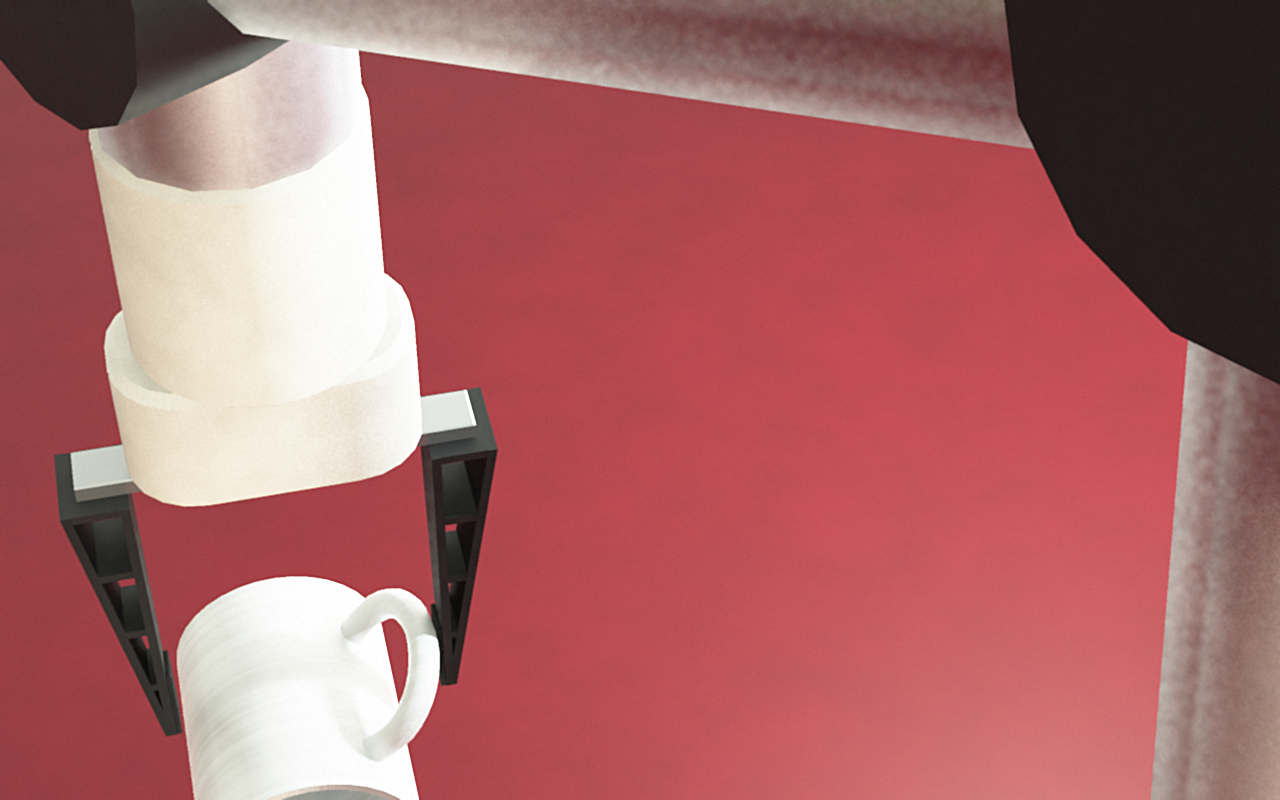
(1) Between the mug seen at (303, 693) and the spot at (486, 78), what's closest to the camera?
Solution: The mug seen at (303, 693)
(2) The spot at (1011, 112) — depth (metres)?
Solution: 0.38m
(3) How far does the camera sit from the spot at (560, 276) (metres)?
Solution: 1.62m
